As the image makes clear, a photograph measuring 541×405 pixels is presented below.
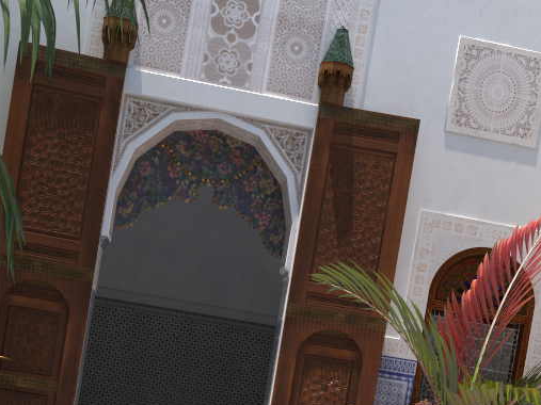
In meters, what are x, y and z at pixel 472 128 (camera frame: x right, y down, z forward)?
(1.17, -0.41, 5.62)

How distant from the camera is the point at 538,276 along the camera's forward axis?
5.53m

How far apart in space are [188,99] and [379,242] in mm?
1329

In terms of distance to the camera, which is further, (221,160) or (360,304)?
(221,160)

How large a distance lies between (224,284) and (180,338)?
0.60 m

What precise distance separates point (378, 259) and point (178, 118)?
1.37m

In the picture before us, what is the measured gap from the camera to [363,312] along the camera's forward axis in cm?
526

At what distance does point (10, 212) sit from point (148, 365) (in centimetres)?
388

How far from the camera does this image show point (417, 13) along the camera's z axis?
18.7 ft

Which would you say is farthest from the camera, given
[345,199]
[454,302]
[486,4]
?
[486,4]

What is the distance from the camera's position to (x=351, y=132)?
5445 millimetres

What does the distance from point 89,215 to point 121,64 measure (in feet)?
2.76

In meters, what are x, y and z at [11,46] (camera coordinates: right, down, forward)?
(-1.42, -0.83, 5.40)

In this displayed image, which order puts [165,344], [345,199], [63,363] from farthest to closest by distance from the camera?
[165,344] > [345,199] > [63,363]

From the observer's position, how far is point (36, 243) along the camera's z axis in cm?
513

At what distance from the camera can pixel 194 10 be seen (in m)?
5.54

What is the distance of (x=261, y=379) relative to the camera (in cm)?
798

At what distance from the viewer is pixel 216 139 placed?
5722mm

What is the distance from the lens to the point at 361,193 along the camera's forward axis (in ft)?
17.7

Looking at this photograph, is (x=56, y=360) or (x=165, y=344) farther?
(x=165, y=344)

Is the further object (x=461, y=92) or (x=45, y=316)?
(x=461, y=92)

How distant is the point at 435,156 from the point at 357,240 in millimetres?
701

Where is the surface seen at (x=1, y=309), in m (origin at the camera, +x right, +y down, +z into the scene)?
(-1.45, 0.57, 5.05)
